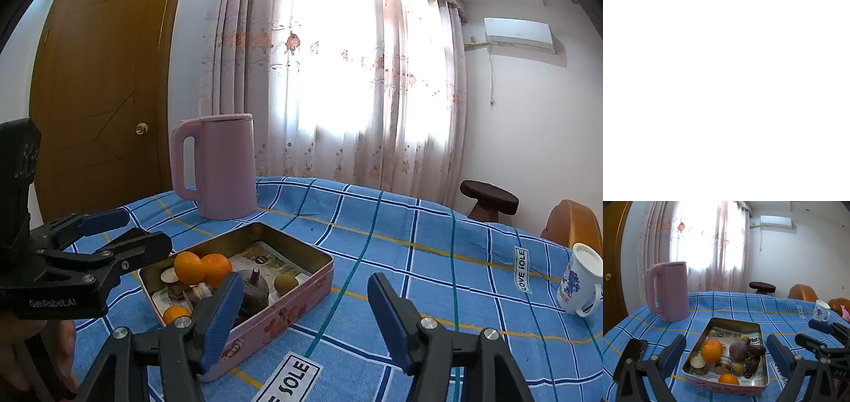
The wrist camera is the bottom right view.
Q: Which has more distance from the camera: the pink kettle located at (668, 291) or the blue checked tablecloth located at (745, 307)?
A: blue checked tablecloth
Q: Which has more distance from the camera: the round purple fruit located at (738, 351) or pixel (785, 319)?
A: pixel (785, 319)
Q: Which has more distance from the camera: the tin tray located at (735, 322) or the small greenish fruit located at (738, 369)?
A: tin tray
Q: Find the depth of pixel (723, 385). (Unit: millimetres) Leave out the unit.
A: 120
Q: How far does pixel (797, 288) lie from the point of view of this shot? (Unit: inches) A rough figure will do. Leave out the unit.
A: 58
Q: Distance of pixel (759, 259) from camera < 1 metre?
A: Nope
